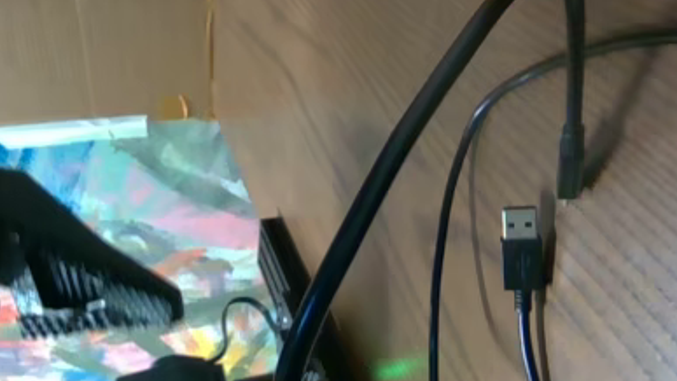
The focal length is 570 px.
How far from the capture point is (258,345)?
0.51 meters

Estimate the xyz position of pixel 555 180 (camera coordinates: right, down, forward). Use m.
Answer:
(0.079, -0.003, 0.219)

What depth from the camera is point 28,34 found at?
719 millimetres

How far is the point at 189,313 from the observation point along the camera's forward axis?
1.13 meters

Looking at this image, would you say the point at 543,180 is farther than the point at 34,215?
Yes

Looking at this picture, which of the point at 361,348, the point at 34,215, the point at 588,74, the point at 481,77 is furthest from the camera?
the point at 361,348

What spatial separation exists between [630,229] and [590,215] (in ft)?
0.05

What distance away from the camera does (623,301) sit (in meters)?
0.20

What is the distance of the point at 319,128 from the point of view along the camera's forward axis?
446mm

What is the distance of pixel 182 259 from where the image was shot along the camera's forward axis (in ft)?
3.42

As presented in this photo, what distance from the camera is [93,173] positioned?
875 mm

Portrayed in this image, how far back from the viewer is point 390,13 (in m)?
0.32

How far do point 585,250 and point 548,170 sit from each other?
3.3 cm

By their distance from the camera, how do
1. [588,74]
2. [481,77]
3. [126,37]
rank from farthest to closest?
1. [126,37]
2. [481,77]
3. [588,74]

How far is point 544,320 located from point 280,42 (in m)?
0.36

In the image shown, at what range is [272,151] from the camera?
1.904 ft

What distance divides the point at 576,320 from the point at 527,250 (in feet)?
0.10

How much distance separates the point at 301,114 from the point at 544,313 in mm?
295

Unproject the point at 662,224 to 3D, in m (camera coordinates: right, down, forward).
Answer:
(0.095, 0.011, 0.180)

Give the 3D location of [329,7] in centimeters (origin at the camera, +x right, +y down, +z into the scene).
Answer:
(-0.8, -12.7, 40.3)

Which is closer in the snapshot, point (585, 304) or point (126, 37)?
point (585, 304)

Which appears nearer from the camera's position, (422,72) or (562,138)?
(562,138)

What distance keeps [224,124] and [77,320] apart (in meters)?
0.62
